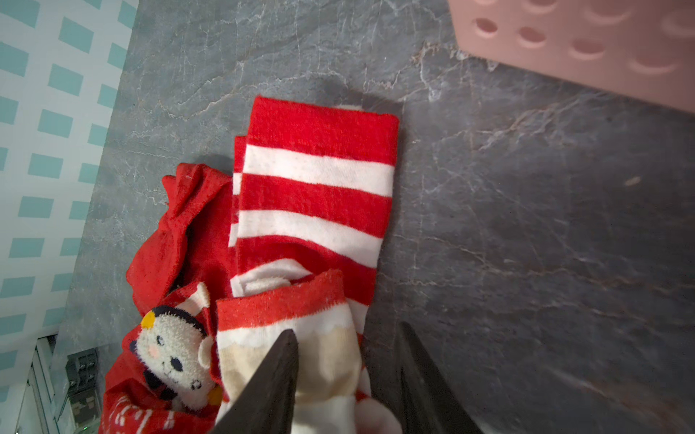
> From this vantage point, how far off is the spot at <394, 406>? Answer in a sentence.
It's roughly 0.112 metres from the lens.
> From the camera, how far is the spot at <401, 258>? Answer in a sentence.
It's roughly 0.118 metres from the lens.
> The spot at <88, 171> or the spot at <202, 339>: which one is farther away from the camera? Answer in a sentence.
That would be the spot at <88, 171>.
